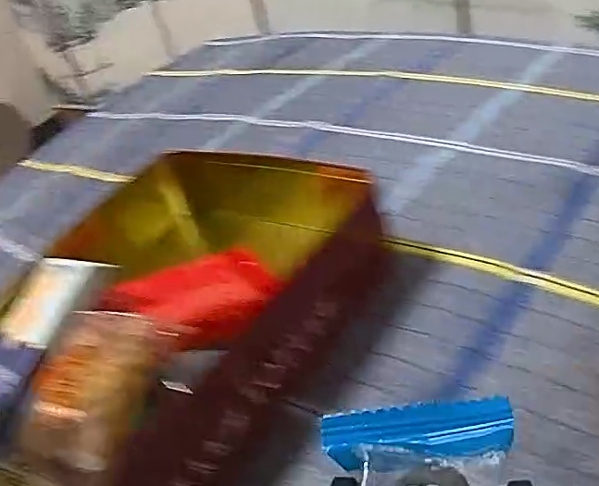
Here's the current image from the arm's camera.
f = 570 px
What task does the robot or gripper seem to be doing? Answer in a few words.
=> Packing items into a box
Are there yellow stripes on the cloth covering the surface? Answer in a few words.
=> Yes, there are
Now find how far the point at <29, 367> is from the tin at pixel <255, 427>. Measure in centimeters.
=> 11.3 centimetres
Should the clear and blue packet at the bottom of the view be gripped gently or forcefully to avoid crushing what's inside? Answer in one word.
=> Gently
